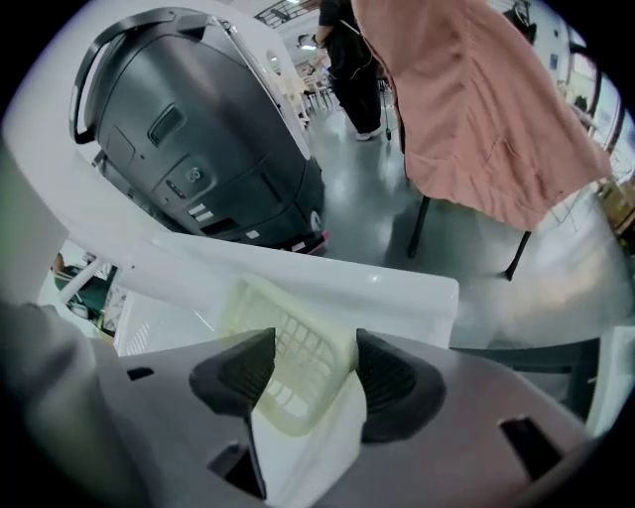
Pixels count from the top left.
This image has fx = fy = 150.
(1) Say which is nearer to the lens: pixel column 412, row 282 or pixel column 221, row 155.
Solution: pixel column 412, row 282
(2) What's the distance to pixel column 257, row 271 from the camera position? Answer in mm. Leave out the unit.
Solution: 137
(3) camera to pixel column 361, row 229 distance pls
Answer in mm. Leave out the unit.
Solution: 723
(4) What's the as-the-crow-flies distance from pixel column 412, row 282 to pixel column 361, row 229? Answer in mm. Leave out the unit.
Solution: 670
